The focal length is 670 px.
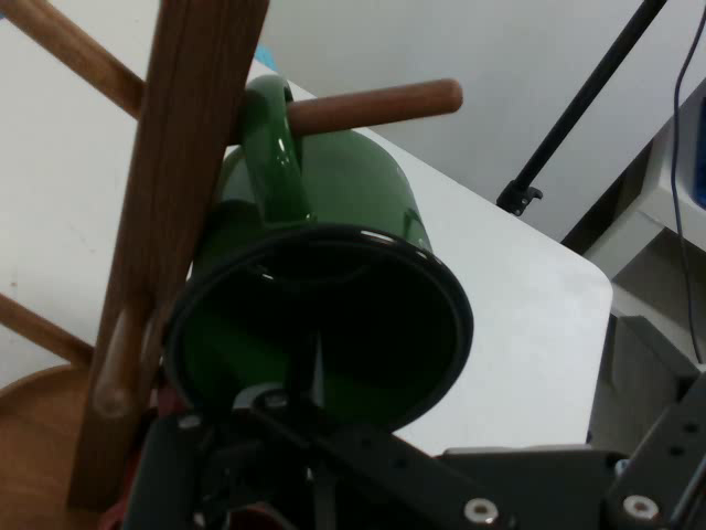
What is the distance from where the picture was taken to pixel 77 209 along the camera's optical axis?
0.43 meters

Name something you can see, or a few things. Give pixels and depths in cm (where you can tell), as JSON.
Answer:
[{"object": "peg", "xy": [375, 105], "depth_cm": 17.3}, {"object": "post", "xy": [177, 221]}, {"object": "green mug", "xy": [364, 198]}]

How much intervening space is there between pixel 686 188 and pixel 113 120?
877mm

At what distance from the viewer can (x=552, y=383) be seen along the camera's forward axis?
18.84 inches

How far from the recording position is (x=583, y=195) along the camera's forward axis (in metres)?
1.10

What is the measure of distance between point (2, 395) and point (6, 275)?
0.08 metres

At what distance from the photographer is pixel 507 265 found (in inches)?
21.98

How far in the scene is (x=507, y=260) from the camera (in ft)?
1.85

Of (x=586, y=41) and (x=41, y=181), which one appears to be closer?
(x=41, y=181)

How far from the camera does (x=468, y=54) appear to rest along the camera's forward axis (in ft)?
3.30

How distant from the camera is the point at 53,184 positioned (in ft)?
1.43

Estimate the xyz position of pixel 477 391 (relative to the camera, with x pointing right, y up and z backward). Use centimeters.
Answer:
(8.3, -8.5, -44.8)

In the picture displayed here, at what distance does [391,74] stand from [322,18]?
0.444 feet

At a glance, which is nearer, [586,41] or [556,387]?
[556,387]

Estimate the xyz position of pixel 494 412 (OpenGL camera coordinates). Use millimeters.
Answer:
(93, -98, -441)

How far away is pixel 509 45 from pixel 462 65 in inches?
2.93

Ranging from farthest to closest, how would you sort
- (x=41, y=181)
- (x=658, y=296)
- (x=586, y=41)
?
(x=658, y=296) → (x=586, y=41) → (x=41, y=181)

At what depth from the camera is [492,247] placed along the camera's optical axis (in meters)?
0.57
